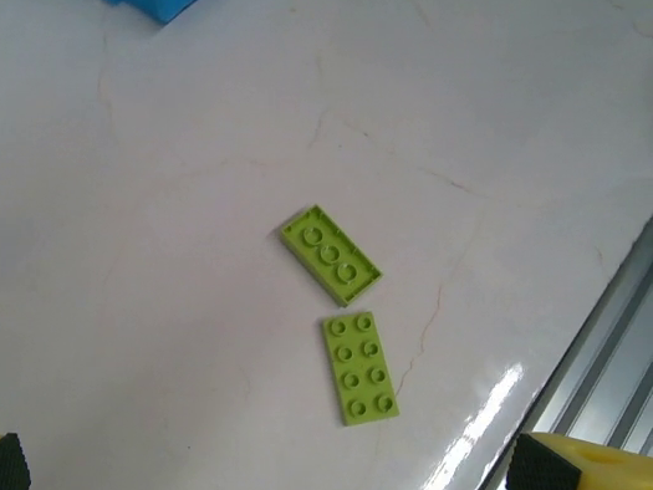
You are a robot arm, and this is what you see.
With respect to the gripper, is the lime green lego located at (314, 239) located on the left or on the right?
Right for the lime green lego located at (314, 239).
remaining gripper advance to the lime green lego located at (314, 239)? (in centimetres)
Approximately 22.8 cm.
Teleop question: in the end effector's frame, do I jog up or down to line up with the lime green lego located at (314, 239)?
Go down.
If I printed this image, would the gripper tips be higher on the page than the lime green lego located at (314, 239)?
No.
